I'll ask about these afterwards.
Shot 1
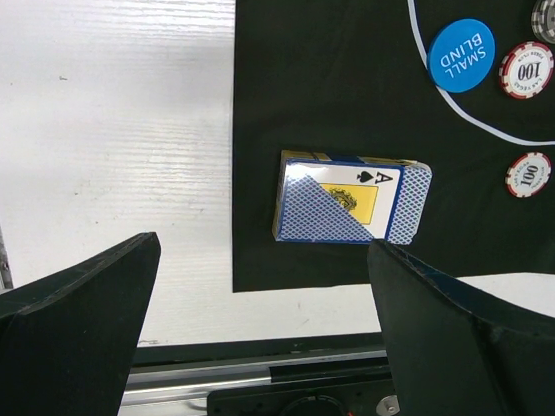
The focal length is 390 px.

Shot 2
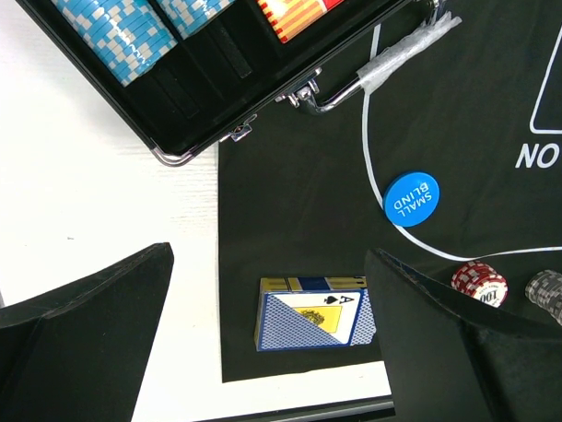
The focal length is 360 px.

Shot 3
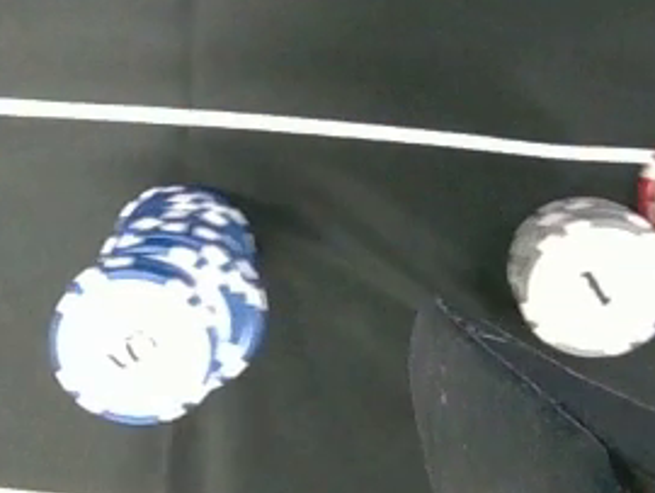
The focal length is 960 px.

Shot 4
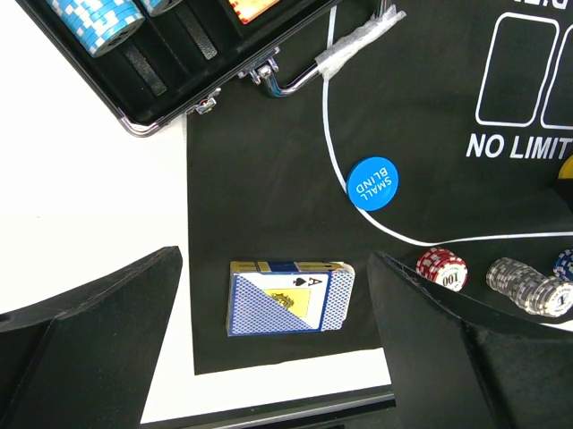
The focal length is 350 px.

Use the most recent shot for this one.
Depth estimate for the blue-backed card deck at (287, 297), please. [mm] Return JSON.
{"answer_mm": 319}

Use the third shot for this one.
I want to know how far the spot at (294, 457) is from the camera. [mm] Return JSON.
{"answer_mm": 307}

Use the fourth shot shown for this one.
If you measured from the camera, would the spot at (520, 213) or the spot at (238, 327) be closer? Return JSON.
{"answer": "spot at (238, 327)"}

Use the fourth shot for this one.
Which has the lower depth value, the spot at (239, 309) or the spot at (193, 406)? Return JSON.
{"answer": "spot at (239, 309)"}

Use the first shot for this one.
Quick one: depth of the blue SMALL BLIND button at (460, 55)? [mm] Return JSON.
{"answer_mm": 277}

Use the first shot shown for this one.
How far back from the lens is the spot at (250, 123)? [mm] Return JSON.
{"answer_mm": 277}

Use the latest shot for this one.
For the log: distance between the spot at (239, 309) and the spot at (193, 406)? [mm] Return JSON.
{"answer_mm": 137}

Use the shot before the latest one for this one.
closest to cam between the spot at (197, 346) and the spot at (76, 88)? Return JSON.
{"answer": "spot at (197, 346)"}

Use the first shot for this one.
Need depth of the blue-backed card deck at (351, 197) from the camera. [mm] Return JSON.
{"answer_mm": 291}

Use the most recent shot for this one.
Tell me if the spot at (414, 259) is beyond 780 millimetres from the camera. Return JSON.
{"answer": false}

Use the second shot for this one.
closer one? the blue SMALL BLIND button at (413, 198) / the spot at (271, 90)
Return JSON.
{"answer": "spot at (271, 90)"}

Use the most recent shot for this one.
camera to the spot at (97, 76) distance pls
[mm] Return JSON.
{"answer_mm": 216}

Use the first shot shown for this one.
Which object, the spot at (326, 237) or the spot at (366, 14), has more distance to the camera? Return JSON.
{"answer": "spot at (326, 237)"}

